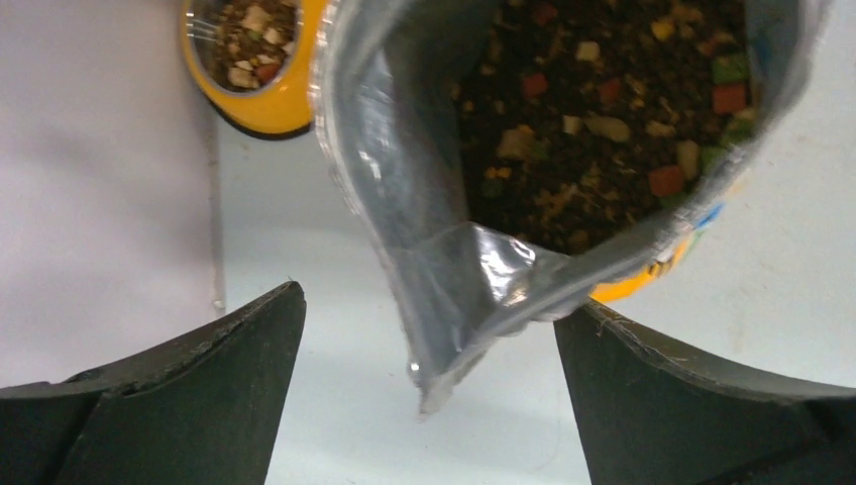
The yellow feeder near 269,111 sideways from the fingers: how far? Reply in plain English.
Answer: The lateral offset of the yellow feeder near 269,111 from the gripper fingertips is 16.3 centimeters to the left.
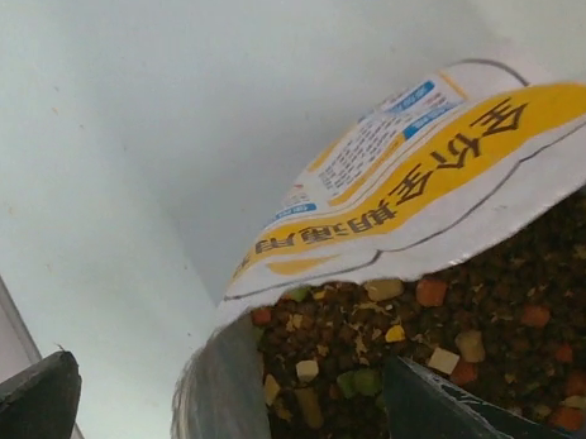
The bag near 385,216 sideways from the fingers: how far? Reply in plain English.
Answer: The lateral offset of the bag near 385,216 from the gripper fingertips is 5.3 centimeters to the right.
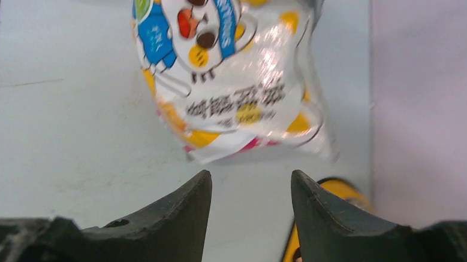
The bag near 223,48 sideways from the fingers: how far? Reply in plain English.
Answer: The lateral offset of the bag near 223,48 from the gripper fingertips is 2.7 centimeters to the left.
